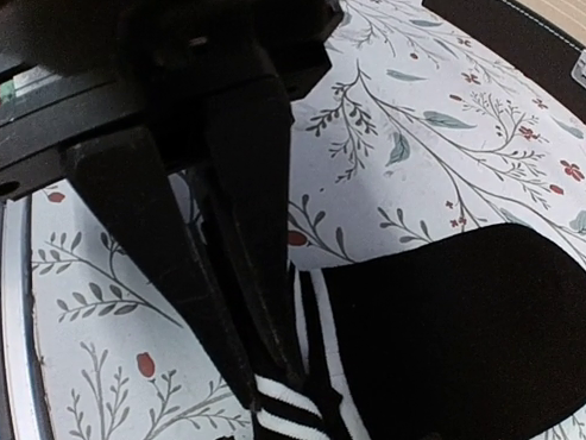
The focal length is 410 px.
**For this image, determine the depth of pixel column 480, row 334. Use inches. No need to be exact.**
5 in

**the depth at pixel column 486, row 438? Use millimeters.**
105 mm

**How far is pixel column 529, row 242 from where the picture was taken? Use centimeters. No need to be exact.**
15 cm

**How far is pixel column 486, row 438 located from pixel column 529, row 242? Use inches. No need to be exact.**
3 in

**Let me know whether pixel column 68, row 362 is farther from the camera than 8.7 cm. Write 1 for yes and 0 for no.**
1

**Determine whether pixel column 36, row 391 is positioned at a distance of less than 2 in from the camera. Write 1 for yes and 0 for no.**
0

